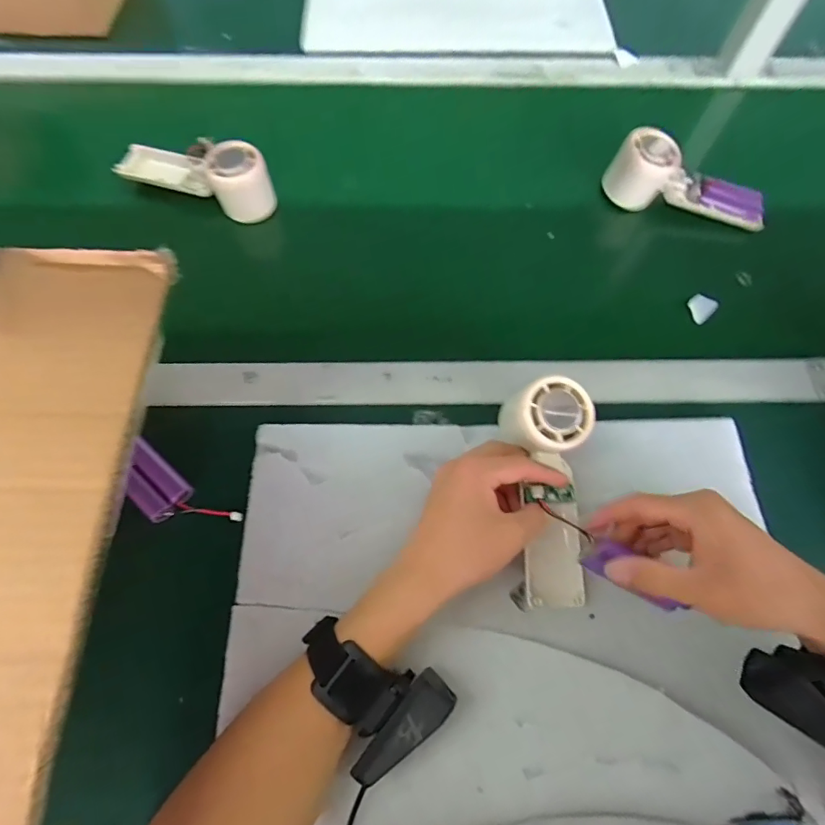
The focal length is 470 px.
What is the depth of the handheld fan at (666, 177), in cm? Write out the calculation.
Edges: (623, 141), (763, 229)
Real size ≈ 17.2 cm
Apparent size = √((763 − 623)² + (229 − 141)²) = 165 px
Distance = focal length × real size / apparent size = 470 × 17.2 / 165 = 49.0 cm
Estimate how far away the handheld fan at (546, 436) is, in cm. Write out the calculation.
Edges: (545, 376), (552, 608)
Real size ≈ 17.7 cm
Apparent size = √((552 − 545)² + (608 − 376)²) = 232 px
Distance = focal length × real size / apparent size = 470 × 17.7 / 232 = 35.9 cm
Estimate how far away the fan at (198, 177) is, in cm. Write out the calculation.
Edges: (129, 146), (277, 204)
Real size ≈ 16.6 cm
Apparent size = √((277 − 129)² + (204 − 146)²) = 159 px
Distance = focal length × real size / apparent size = 470 × 16.6 / 159 = 49.1 cm
